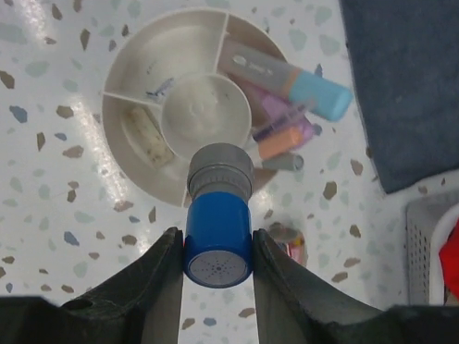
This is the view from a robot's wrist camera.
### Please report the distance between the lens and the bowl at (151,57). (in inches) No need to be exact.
11 inches

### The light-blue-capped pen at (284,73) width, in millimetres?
24 millimetres

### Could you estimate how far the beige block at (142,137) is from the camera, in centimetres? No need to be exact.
32 centimetres

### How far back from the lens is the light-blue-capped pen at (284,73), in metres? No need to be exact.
0.25 metres

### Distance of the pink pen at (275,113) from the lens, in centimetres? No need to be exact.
27 centimetres

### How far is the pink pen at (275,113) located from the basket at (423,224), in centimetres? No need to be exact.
21 centimetres

